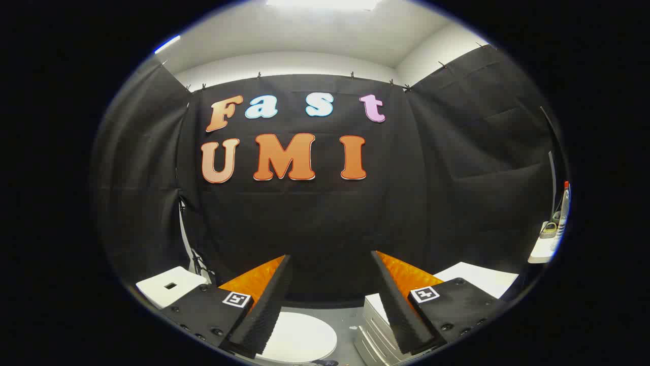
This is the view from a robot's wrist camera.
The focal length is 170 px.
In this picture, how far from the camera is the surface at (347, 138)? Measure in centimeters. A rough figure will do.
Looks like 111 cm.

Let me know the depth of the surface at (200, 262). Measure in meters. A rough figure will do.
The depth is 1.04 m.

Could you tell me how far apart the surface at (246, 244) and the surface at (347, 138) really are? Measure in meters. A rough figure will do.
I'd say 1.12 m.

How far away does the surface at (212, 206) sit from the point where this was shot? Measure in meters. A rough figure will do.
1.00 m from the camera.

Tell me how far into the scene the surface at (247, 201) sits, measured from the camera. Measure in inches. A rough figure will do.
It's roughly 40 in from the lens.

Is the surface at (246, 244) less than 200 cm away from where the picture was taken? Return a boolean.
true

